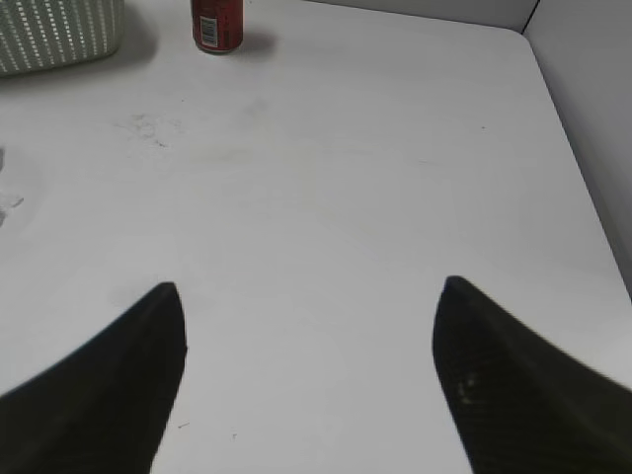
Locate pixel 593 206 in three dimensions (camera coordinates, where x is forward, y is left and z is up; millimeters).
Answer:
(468, -264, 11)

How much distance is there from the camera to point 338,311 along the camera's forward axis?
0.346 m

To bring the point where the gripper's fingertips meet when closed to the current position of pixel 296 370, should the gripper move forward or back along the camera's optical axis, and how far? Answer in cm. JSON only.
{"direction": "forward", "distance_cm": 19.5}

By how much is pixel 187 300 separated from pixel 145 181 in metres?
0.118

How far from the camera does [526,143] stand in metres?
0.484

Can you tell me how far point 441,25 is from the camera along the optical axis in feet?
1.987

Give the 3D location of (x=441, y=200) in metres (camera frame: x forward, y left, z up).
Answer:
(0.423, -0.108, 0.016)

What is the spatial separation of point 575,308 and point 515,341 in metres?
0.326

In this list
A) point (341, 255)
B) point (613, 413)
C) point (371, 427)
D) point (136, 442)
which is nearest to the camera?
point (613, 413)

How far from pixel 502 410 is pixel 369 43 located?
530 mm

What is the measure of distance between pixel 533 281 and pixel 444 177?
118 millimetres

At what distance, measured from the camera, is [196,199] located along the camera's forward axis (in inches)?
15.47

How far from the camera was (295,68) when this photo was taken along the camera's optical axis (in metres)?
0.518

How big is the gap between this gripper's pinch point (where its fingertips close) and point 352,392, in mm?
211

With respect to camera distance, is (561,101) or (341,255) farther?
(561,101)

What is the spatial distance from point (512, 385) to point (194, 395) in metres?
0.255

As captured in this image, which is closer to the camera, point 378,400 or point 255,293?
point 378,400

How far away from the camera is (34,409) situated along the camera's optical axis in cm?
6.8

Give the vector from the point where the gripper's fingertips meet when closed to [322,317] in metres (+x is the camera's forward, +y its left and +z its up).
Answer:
(0.221, -0.004, -0.044)

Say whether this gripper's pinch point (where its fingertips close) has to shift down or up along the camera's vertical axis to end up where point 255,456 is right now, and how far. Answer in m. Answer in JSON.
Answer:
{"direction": "down", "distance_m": 0.112}

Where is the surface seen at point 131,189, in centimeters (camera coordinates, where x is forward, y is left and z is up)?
(39.3, 15.0, 2.4)

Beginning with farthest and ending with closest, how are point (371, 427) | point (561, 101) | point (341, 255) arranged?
point (561, 101) > point (341, 255) > point (371, 427)

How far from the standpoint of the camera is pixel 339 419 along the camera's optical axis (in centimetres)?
30.1

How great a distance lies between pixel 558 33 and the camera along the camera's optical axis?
0.546 metres

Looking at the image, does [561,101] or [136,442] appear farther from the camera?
[561,101]

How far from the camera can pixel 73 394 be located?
73mm

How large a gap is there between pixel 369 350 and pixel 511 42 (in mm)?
452
